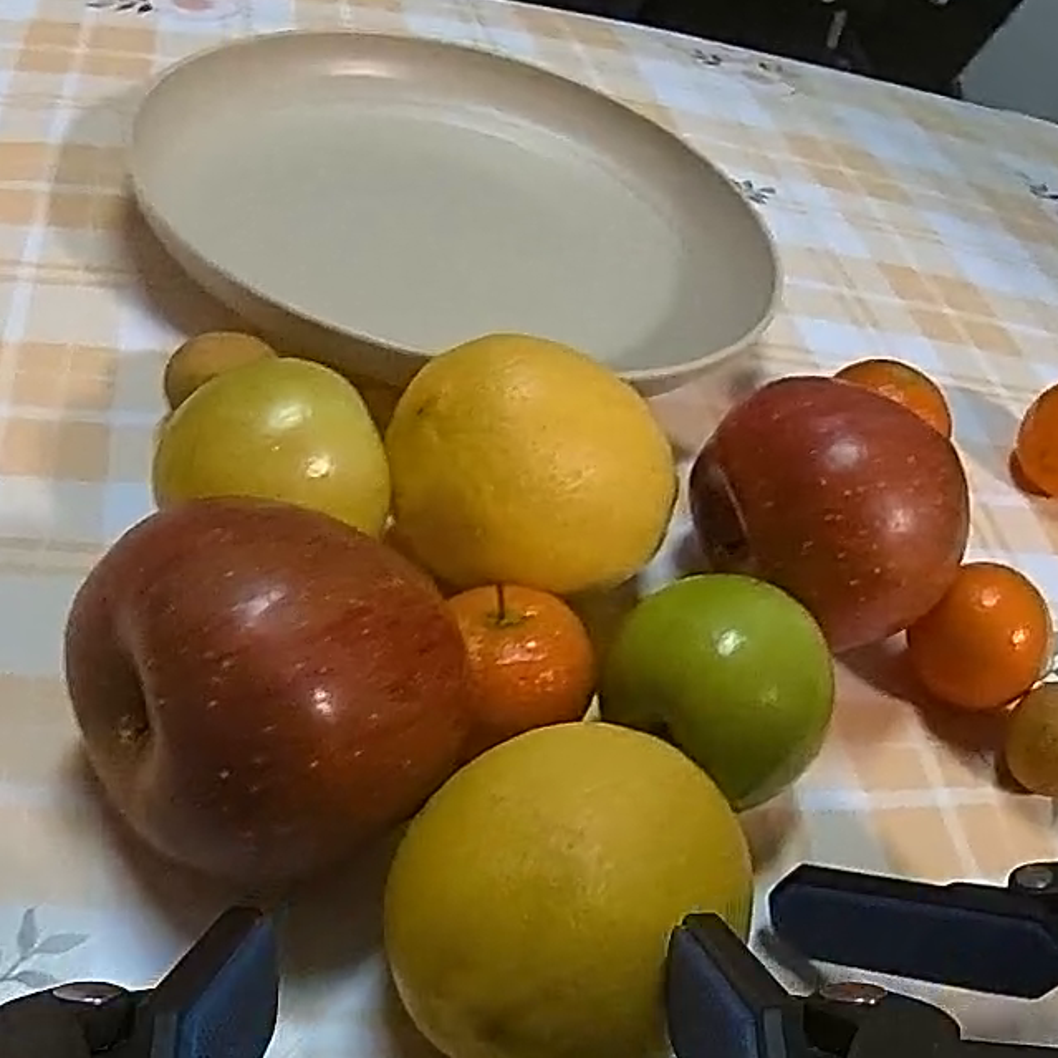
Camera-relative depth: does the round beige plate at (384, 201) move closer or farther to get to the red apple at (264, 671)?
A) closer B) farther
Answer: A
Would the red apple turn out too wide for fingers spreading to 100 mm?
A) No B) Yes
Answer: A
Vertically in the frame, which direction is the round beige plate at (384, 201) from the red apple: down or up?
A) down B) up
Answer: B
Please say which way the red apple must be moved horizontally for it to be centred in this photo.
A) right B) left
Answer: A
